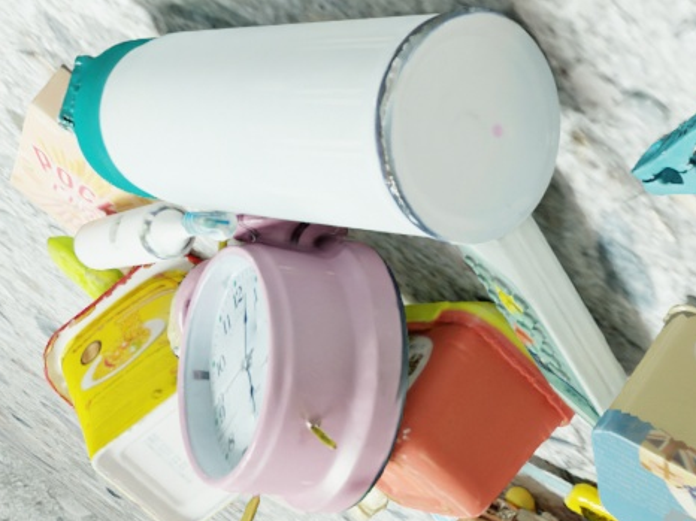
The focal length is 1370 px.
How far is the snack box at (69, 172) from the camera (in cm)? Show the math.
Opposite edges: (53, 72), (135, 208)
Physical span across the view ≈ 8.4 cm
Span in the image = √((135 − 53)² + (208 − 72)²) = 159 px
Depth = focal length × physical span / span in the image = 1370 × 8.4 / 159 = 72.4 cm
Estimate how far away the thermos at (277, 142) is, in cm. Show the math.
Opposite edges: (59, 120), (559, 120)
Physical span across the view ≈ 17.3 cm
Span in the image = 559 − 59 = 500 px
Depth = focal length × physical span / span in the image = 1370 × 17.3 / 500 = 47.4 cm
